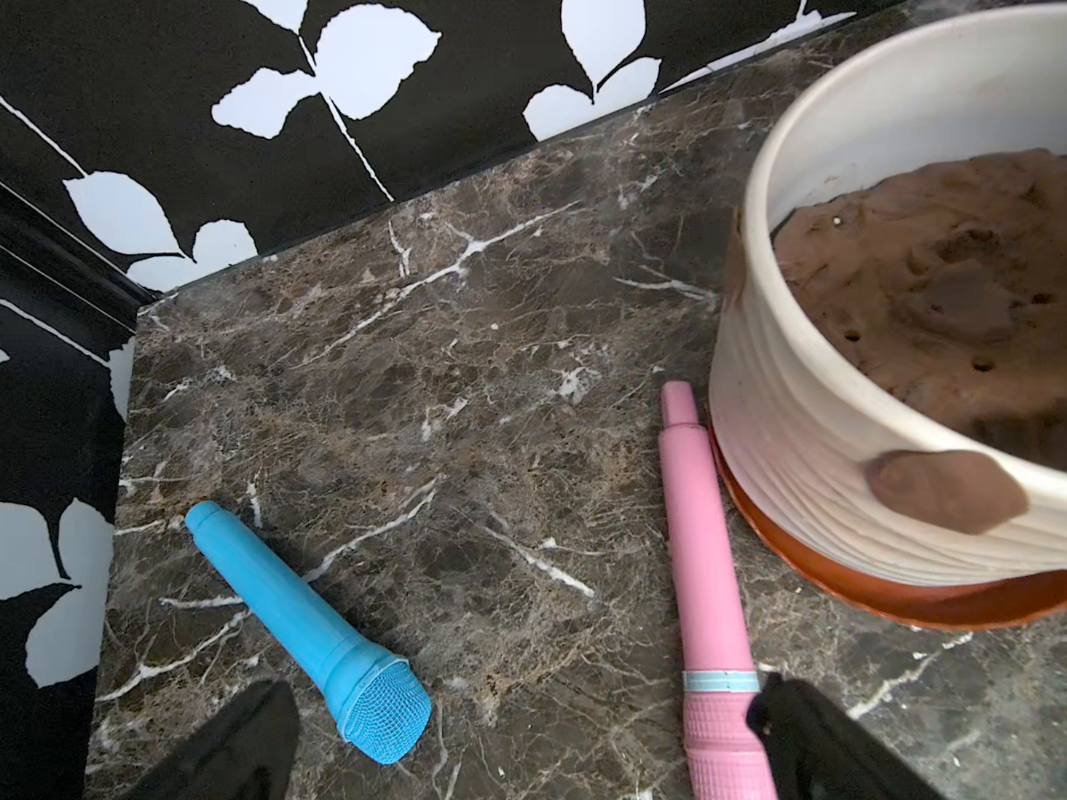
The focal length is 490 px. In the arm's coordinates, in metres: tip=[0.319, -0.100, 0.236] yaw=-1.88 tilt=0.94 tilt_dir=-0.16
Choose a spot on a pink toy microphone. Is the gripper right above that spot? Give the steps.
Pink toy microphone: at (730, 772)
Going straight down, the gripper lands at: (601, 687)
Offset right in the picture ~ 0.060 m
Offset up in the picture ~ -0.032 m
Picture right, in the arm's axes = (cos(yaw), sin(yaw)) = (cos(-1.88), sin(-1.88)) = (-0.304, -0.953)
Picture up, in the arm's axes = (-sin(yaw), cos(yaw)) = (0.953, -0.304)
Move = offset right * picture right + offset up * picture up = 0.060 * (-0.304, -0.953) + (-0.032) * (0.953, -0.304) = (-0.049, -0.047) m
Goal = tip + move = (0.319, -0.100) + (-0.049, -0.047) = (0.270, -0.147) m
Distance to move = sqrt((-0.049)**2 + (-0.047)**2) = 0.068 m
Lined up (within 0.02 m)? 0.068 >= 0.02, so no
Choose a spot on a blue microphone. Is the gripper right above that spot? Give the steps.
Blue microphone: at (376, 696)
Going straight down, the gripper lands at: (601, 687)
Offset right in the picture ~ -0.123 m
Offset up in the picture ~ -0.004 m
Picture right, in the arm's axes = (cos(yaw), sin(yaw)) = (cos(-1.88), sin(-1.88)) = (-0.304, -0.953)
Picture up, in the arm's axes = (-sin(yaw), cos(yaw)) = (0.953, -0.304)
Move = offset right * picture right + offset up * picture up = -0.123 * (-0.304, -0.953) + (-0.004) * (0.953, -0.304) = (0.034, 0.118) m
Goal = tip + move = (0.319, -0.100) + (0.034, 0.118) = (0.353, 0.018) m
Distance to move = sqrt(0.034**2 + 0.118**2) = 0.123 m
Lined up (within 0.02 m)? 0.123 >= 0.02, so no
